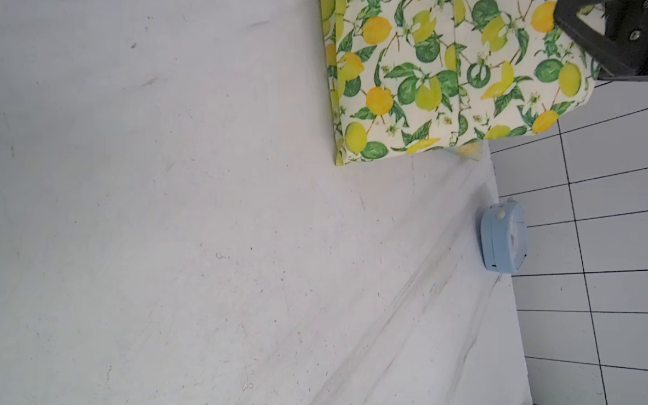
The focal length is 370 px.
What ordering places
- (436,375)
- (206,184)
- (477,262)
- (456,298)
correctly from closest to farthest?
(206,184) < (436,375) < (456,298) < (477,262)

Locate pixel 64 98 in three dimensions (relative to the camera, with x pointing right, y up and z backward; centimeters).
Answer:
(-13.6, 5.0, -18.9)

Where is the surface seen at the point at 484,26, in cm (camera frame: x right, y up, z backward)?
(13.4, 13.7, -32.6)

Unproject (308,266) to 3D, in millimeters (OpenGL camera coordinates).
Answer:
(-13, -49, -300)

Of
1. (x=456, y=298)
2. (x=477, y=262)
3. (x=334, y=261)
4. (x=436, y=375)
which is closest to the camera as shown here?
(x=334, y=261)

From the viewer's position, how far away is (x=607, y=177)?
1.971 feet

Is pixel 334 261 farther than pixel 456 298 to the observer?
No

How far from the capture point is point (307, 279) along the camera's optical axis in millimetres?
298

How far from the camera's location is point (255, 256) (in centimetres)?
26.3

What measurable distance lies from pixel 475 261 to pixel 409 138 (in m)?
0.270

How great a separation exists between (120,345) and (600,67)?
1.324 ft

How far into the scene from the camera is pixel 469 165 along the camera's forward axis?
22.43 inches

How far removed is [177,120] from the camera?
23.5 cm

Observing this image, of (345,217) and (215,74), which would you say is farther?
(345,217)

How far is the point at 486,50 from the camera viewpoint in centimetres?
33.0

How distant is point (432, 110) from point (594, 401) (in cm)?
57.6

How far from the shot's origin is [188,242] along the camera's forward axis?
8.96 inches

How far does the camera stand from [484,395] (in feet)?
1.623

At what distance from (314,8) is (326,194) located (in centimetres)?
16.5

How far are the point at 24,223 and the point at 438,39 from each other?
32.3 centimetres

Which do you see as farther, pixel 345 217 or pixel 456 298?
pixel 456 298

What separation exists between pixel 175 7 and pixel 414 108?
0.673 feet

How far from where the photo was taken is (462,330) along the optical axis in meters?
0.477
